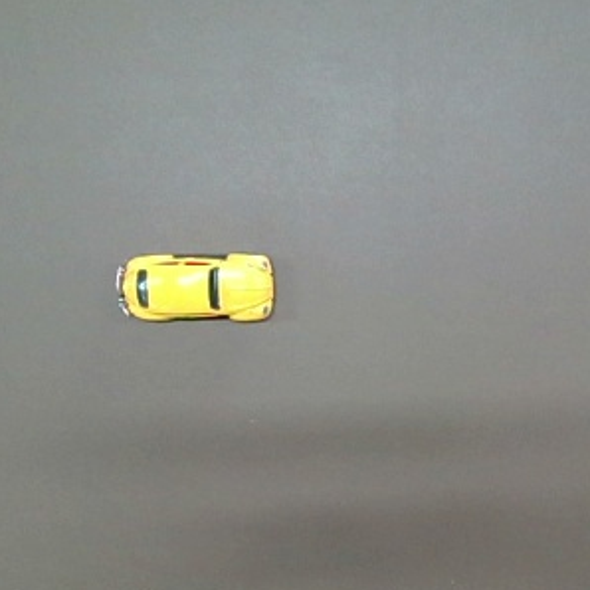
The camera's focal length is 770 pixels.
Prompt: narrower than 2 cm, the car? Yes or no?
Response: No.

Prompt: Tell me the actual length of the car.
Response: 10.9 cm.

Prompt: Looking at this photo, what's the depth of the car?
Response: 53.1 cm.

